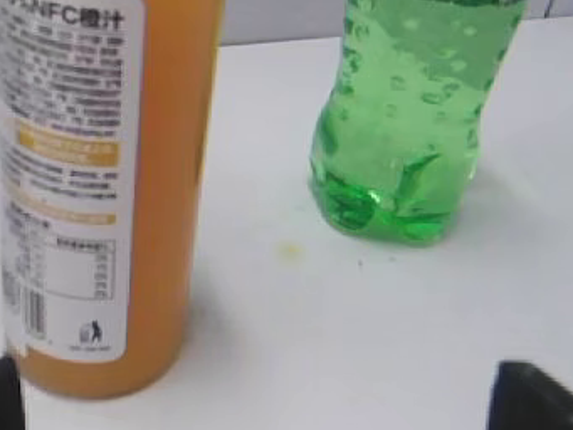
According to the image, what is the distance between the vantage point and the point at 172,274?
0.213 meters

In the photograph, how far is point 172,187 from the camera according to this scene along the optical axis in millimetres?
195

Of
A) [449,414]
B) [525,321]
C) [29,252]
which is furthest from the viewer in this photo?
[525,321]

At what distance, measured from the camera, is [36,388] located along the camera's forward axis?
0.727 feet

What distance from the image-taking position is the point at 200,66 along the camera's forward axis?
18.3 centimetres

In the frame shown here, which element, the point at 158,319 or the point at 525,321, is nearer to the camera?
the point at 158,319

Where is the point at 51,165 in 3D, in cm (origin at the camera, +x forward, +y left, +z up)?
(18.2, 5.3, 1.1)

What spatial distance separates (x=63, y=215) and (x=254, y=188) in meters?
0.140

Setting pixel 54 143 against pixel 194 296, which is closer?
pixel 54 143

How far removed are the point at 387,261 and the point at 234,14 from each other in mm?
181

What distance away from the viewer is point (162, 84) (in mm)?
176

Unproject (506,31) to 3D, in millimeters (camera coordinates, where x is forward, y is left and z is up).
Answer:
(264, -69, 58)

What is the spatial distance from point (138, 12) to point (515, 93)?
303mm

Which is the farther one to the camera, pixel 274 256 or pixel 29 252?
pixel 274 256

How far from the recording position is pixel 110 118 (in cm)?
17.5

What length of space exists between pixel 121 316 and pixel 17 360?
0.121ft

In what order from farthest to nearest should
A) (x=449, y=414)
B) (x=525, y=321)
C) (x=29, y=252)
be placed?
(x=525, y=321), (x=449, y=414), (x=29, y=252)

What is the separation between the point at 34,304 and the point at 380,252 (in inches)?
5.30

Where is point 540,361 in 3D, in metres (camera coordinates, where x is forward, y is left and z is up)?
(0.262, -0.078, -0.045)

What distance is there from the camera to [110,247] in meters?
0.194

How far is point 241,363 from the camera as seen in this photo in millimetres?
242

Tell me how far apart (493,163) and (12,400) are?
11.34 inches

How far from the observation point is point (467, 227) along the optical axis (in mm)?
321
